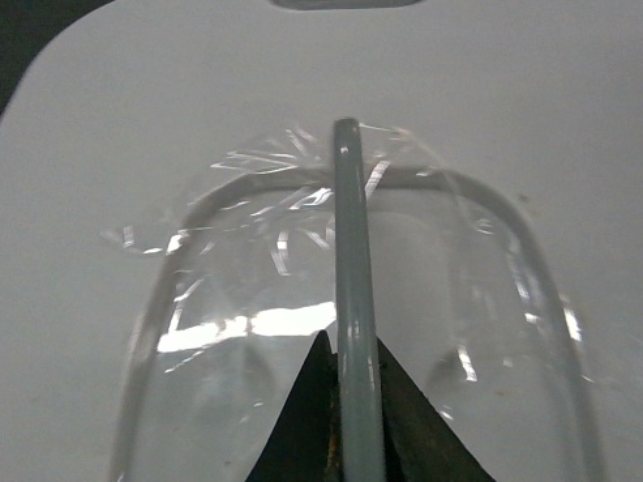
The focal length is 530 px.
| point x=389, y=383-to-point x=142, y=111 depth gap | 9 centimeters |
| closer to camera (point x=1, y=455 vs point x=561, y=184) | point x=1, y=455 |
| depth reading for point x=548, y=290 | 13 centimeters |
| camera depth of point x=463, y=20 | 18 centimeters |
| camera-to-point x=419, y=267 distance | 14 centimeters |
